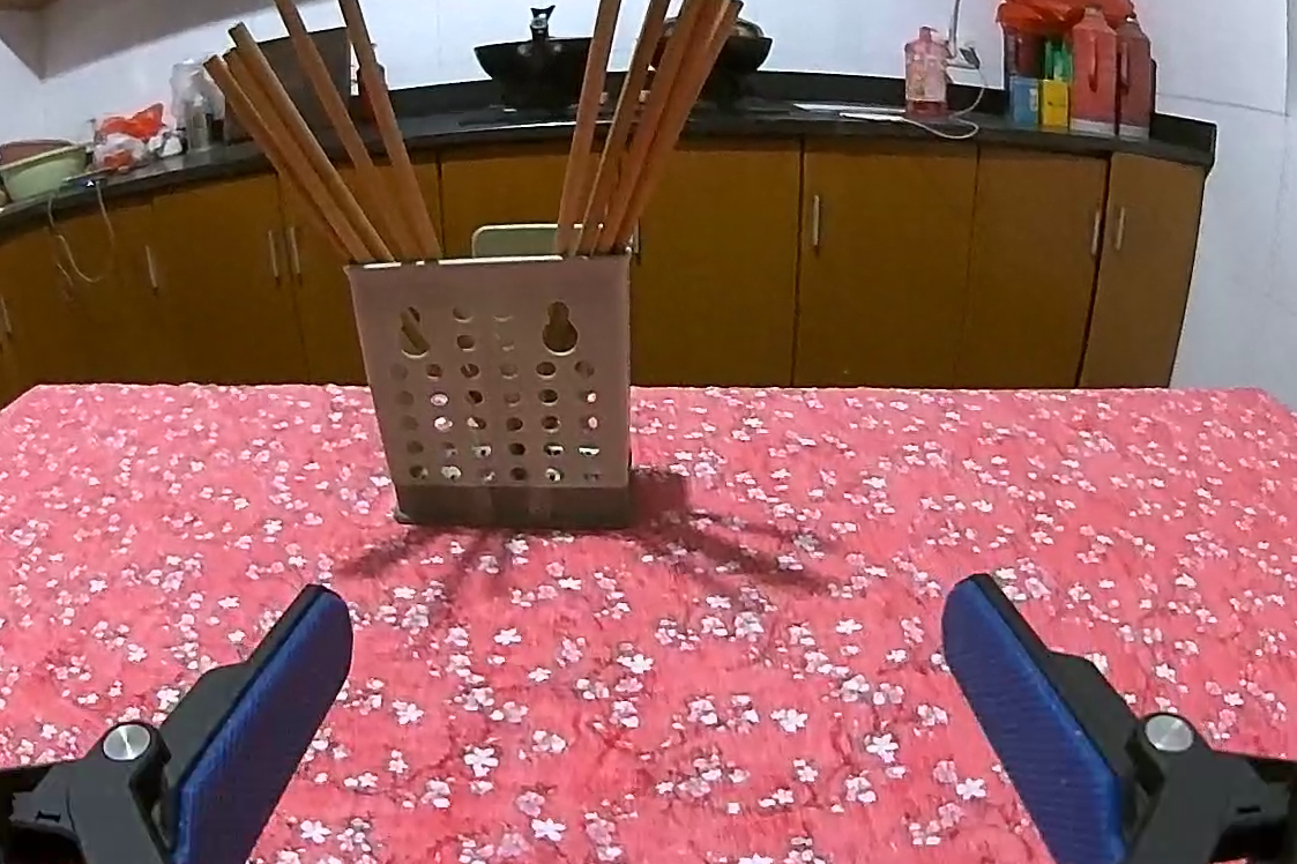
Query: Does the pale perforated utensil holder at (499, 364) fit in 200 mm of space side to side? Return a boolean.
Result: True
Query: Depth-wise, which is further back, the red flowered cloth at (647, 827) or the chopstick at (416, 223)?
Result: The chopstick
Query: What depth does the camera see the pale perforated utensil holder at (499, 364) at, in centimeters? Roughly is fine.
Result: 32 cm
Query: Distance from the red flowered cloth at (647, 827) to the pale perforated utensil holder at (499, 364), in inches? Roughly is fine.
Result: 8 in
